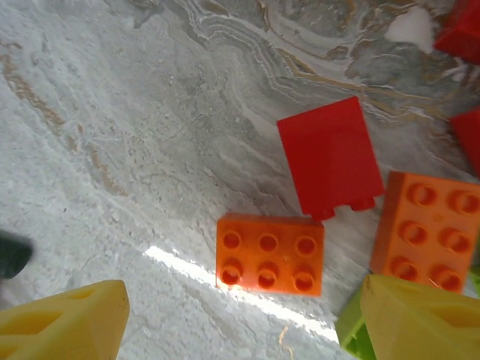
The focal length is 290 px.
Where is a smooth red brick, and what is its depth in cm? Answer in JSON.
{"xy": [330, 156], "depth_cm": 11.1}
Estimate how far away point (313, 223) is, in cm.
13.2
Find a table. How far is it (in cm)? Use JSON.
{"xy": [112, 112], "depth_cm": 15.7}
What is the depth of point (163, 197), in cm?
15.6
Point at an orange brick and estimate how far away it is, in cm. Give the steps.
Position in the image: (270, 262)
Edge pixels: (216, 250), (323, 258)
Apparent size = √((323 − 216)² + (258 − 250)²) = 107 px
True size ≈ 4.7 cm
Depth = focal length × true size ÷ apparent size = 290 × 4.7 ÷ 107 = 12.7 cm
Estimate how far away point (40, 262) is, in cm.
17.2
